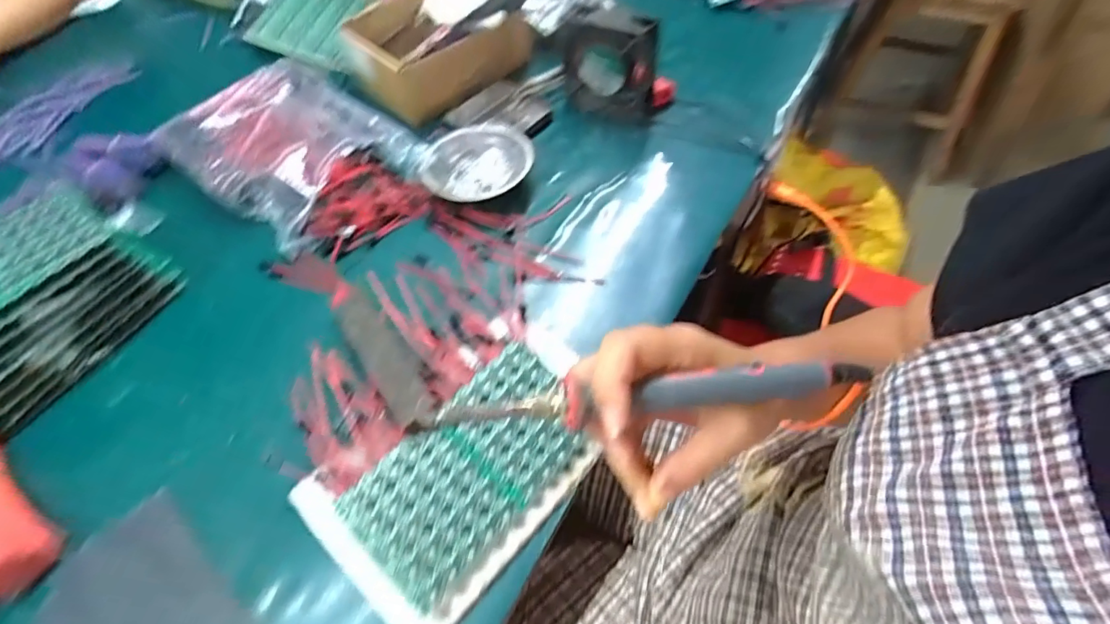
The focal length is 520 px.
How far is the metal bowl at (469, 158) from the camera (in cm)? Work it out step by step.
Edge pixels: (420, 181), (533, 143)
Physical span ≈ 14.3 cm
Apparent span = √((533 − 420)² + (181 − 143)²) = 119 px
Distance from the camera = focal length × physical span / apparent span = 520 × 14.3 / 119 = 62.5 cm
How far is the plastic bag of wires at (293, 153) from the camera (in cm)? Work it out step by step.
Edge pixels: (165, 121), (327, 250)
Physical span ≈ 24.6 cm
Apparent span = √((327 − 165)² + (250 − 121)²) = 207 px
Distance from the camera = focal length × physical span / apparent span = 520 × 24.6 / 207 = 61.8 cm
